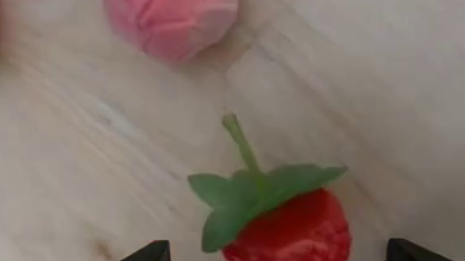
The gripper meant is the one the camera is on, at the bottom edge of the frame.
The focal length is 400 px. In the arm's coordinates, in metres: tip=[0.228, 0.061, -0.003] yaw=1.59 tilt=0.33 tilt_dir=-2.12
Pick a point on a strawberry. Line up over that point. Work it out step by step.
Strawberry: at (283, 231)
Where the gripper would land: (276, 256)
Error right in the image ≈ 0.003 m
Error up in the image ≈ 0.010 m
Image right, in the arm's axes = (cos(yaw), sin(yaw)) = (cos(1.59), sin(1.59)) = (-0.019, 1.000)
Image up, in the arm's axes = (-sin(yaw), cos(yaw)) = (-1.000, -0.019)
Move = error right × image right + error up × image up = 0.003 × (-0.019, 1.000) + 0.010 × (-1.000, -0.019) = (-0.010, 0.003) m
Target = tip + move = (0.228, 0.061) + (-0.010, 0.003) = (0.218, 0.064) m
Distance to move = √((-0.010)² + 0.003²) = 0.010 m
Lined up to begin with (within 0.02 m)? 0.010 < 0.02, so yes
